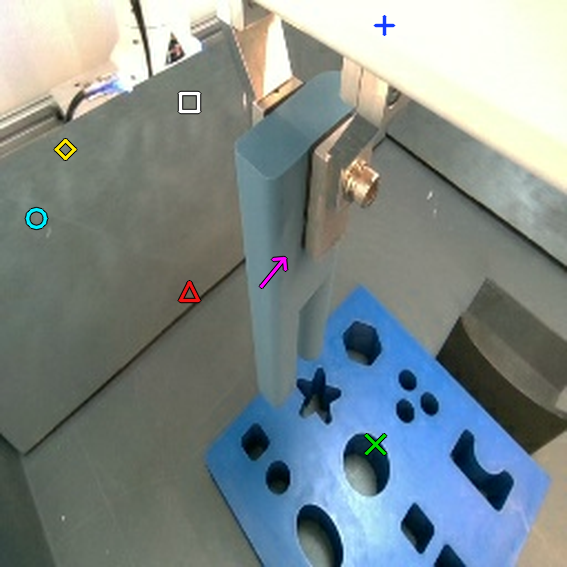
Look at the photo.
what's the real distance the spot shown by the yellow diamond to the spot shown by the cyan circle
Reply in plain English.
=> 6.1 centimetres or so.
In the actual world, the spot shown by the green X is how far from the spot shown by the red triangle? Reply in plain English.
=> Somewhere around 26.2 centimetres.
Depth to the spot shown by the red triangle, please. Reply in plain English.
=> Roughly 44.9 centimetres from the viewpoint.
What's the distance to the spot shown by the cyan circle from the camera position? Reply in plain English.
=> I'd say 35.0 centimetres.
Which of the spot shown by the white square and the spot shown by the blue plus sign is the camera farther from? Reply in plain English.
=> The spot shown by the white square.
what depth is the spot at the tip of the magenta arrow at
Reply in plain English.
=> Estimated at 14.2 centimetres.
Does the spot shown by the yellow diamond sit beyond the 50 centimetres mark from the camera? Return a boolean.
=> False
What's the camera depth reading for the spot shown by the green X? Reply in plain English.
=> About 33.6 centimetres from the camera.
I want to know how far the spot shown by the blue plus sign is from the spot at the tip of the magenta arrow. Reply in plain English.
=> Looks like 7.9 centimetres.
